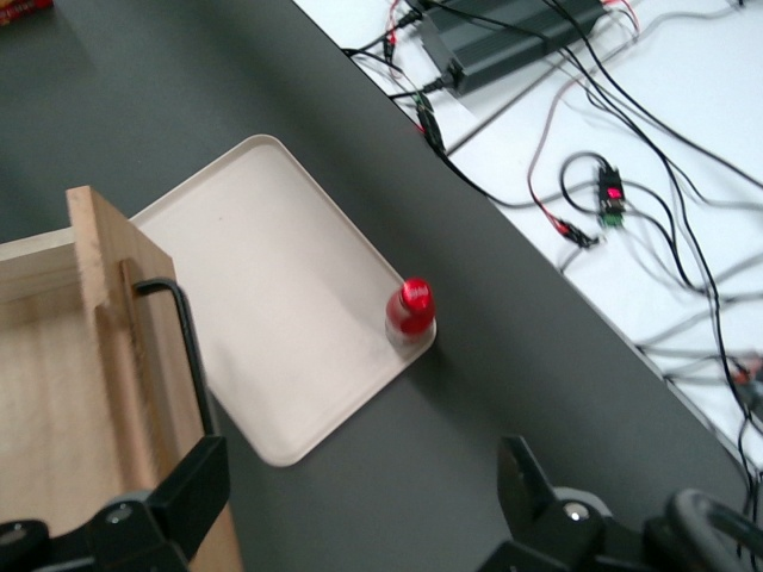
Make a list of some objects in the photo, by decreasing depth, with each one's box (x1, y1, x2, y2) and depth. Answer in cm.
black power supply box: [410, 0, 604, 94], 66.7 cm
beige tray: [134, 136, 434, 466], 60.3 cm
red bottle: [386, 278, 435, 344], 43.0 cm
wooden drawer: [0, 187, 242, 572], 34.0 cm

